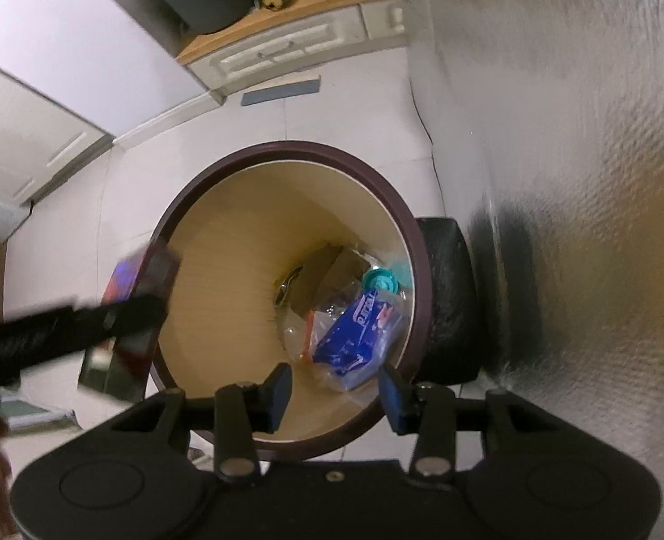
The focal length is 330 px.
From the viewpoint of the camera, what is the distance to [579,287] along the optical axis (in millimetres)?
143

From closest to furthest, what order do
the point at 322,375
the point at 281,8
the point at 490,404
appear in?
1. the point at 490,404
2. the point at 322,375
3. the point at 281,8

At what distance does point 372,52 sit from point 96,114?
35.69 inches

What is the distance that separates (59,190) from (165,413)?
1.743m

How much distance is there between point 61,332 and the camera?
0.280ft

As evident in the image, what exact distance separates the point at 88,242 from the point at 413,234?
129.8 cm

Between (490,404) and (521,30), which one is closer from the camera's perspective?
(490,404)

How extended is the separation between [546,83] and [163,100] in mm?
1085

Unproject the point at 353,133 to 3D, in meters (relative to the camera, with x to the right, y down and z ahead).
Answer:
(0.054, -0.348, 0.801)

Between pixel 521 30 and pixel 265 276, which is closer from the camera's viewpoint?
pixel 521 30

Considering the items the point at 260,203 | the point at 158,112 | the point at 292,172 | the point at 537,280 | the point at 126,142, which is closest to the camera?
the point at 537,280

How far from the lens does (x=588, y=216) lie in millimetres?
123

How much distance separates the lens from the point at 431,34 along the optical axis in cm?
37.6

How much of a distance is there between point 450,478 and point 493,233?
0.321m

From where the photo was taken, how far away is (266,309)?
460 mm

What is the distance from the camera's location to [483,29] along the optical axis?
18.9 centimetres

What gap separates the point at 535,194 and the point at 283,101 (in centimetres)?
86.1

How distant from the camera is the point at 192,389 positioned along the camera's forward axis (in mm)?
265

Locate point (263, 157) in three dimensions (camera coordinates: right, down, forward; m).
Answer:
(-0.057, -0.094, 0.265)

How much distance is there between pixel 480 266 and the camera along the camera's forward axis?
41.6 cm

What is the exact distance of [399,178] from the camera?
2.461 ft

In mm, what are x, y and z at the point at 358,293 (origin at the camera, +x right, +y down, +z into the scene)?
(35, 31, 438)

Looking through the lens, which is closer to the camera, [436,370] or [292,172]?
[292,172]
